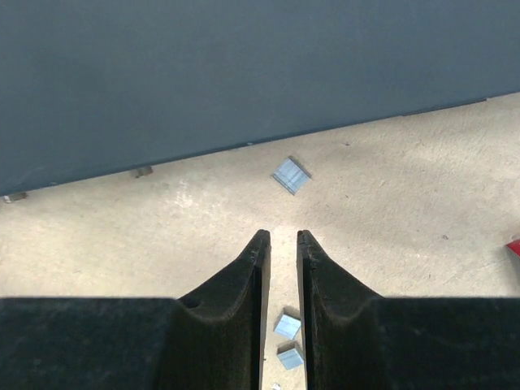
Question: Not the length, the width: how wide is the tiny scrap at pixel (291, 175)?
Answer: 0.6 inches

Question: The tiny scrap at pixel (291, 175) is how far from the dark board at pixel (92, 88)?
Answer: 3.6 inches

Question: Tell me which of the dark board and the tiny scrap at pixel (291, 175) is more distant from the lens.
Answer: the tiny scrap

